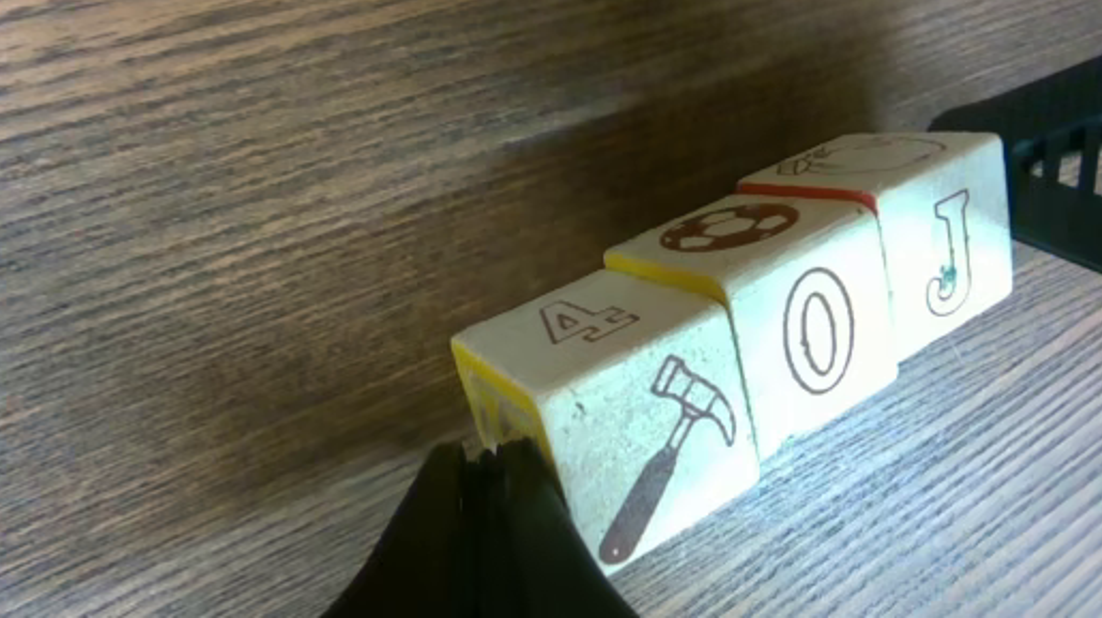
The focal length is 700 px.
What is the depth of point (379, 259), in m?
0.104
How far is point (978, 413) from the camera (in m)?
0.168
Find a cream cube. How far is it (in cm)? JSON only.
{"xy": [777, 255], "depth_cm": 9.5}
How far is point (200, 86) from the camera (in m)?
0.091
